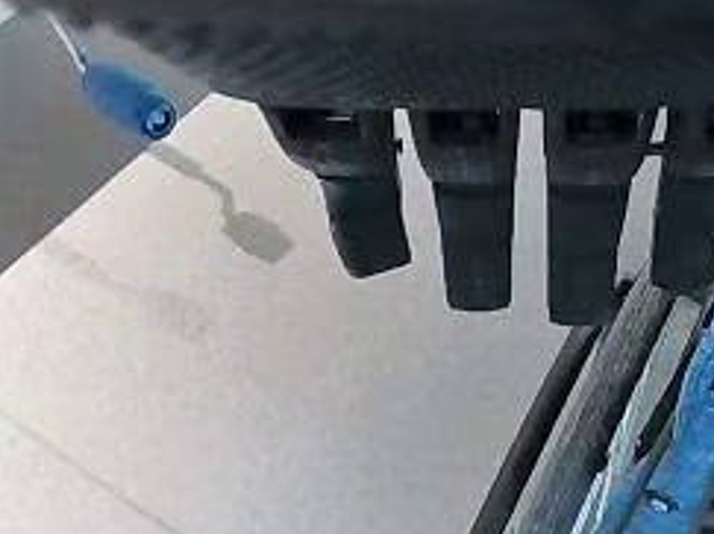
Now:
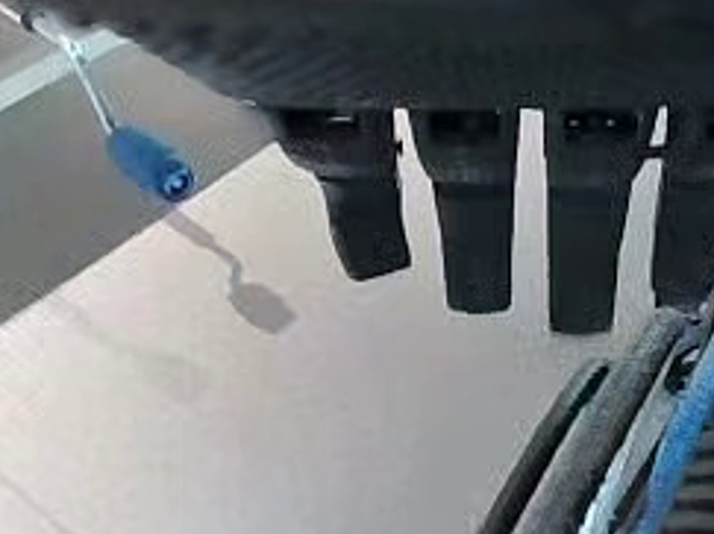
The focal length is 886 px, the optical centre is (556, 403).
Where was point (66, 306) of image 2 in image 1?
[63, 249]
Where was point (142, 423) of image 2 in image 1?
[155, 364]
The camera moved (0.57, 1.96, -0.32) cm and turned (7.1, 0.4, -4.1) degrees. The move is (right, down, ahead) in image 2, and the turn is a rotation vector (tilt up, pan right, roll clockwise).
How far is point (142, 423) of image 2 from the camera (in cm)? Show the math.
Same point in image 1: (155, 364)
Lens distortion: small
Without the rotation = (155, 364) rotated by (-7.1, -0.4, 4.1) degrees = (147, 445)
Disparity in y = 445 - 423 = 22 px
Pixels from centre = 445 - 403 = 42 px
Depth = (focal length * move down - pixels from centre * move ahead) / disparity = (886 * 1.96 - 42 * (-0.32)) / 22 = (1736.56 - (-13.44)) / 22 = 1750 / 22 = 79.5 cm
